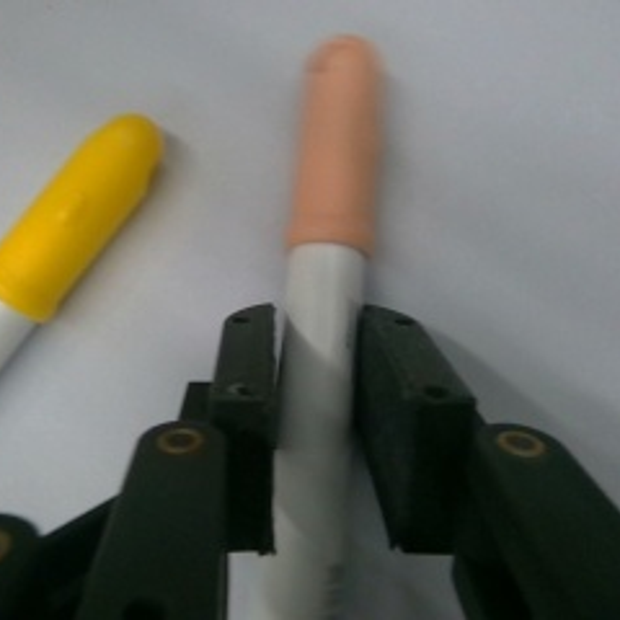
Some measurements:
| the yellow cap at <76, 213> span across | 0.7 inches |
| longest extent of the yellow cap at <76, 213> | 1.8 inches |
| distance from camera to the peach cap at <334, 140> | 4.6 inches |
| the yellow cap at <76, 213> observed depth | 4.4 inches |
